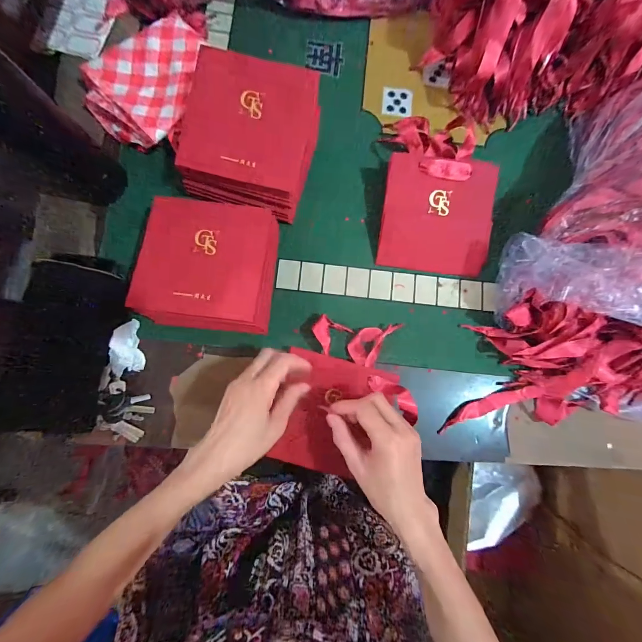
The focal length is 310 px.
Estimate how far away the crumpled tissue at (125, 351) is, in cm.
38.0
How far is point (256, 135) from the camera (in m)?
0.342
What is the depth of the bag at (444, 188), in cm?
40.6
